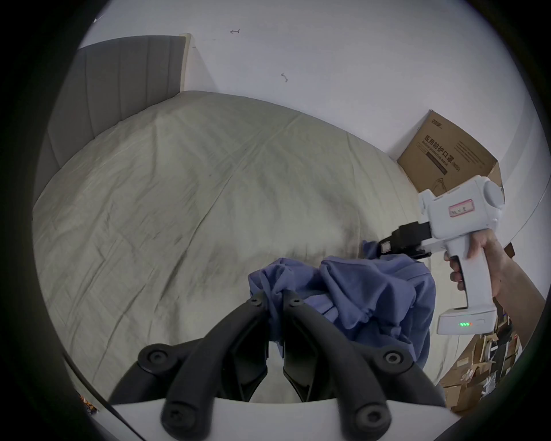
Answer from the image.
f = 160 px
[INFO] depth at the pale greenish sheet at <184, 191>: 23.6 centimeters.
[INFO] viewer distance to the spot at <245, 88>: 70.0 centimeters.
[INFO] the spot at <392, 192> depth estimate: 48.5 centimeters.
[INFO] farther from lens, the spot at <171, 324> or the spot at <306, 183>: The spot at <306, 183>.
